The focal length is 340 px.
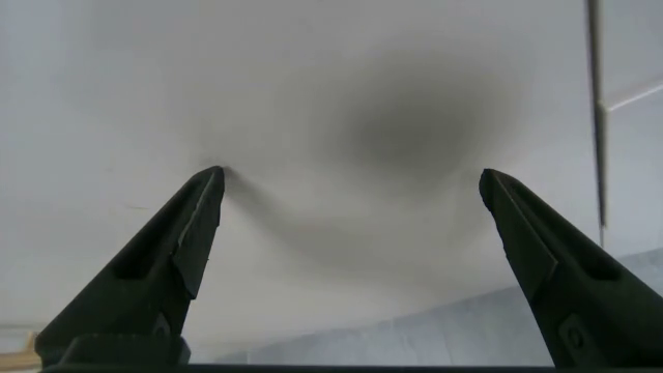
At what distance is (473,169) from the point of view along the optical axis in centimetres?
16.2

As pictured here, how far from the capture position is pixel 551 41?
10.4 cm

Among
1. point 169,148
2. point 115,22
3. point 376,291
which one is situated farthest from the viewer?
point 376,291

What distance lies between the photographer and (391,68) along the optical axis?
0.106 metres

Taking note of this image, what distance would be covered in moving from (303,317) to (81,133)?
326mm

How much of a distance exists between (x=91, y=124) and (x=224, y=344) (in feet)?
1.427

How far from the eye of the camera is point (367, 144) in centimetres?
13.5

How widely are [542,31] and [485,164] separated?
6.8 cm

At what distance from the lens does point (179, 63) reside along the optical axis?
0.311 feet

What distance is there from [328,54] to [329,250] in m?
0.150

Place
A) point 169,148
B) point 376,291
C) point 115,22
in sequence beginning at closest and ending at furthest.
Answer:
point 115,22, point 169,148, point 376,291

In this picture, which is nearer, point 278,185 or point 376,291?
point 278,185

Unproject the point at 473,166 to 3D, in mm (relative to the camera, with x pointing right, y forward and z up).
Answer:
(67, 159, 10)

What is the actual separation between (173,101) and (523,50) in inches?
4.32

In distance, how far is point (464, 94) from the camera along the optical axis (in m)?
0.119

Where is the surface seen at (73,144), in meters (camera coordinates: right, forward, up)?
(-0.087, 0.115, 0.014)

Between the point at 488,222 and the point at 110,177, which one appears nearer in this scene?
the point at 110,177

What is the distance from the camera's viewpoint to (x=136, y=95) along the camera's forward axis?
0.102 m

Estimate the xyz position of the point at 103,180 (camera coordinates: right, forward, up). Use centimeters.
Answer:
(-8.8, 13.3, 0.3)

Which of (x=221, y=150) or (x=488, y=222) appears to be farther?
(x=488, y=222)

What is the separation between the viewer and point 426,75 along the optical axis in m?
0.109

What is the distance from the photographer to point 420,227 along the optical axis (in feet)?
0.699

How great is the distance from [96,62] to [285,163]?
0.069 meters
